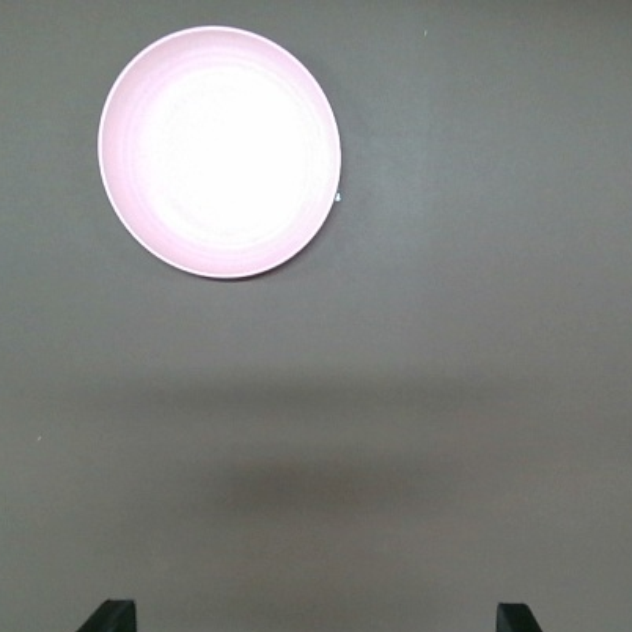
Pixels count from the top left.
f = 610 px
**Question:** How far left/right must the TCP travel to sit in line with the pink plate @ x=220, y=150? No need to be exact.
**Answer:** 4 in to the left.

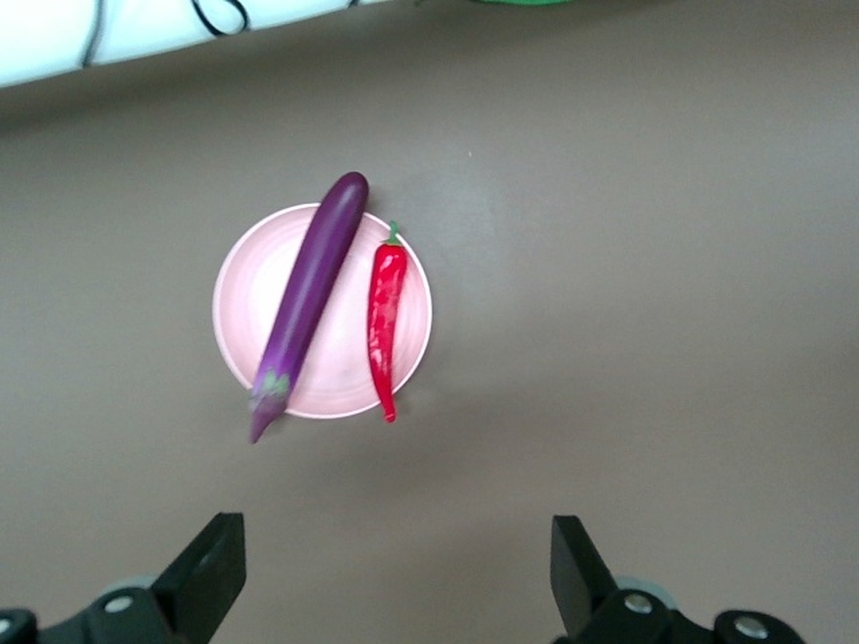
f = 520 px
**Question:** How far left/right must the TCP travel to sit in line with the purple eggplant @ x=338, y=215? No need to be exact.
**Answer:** 3 in to the left.

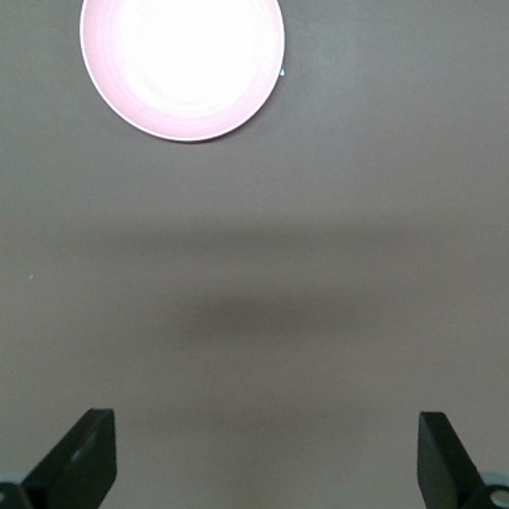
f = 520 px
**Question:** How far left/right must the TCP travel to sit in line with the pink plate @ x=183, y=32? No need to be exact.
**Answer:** 4 in to the left.

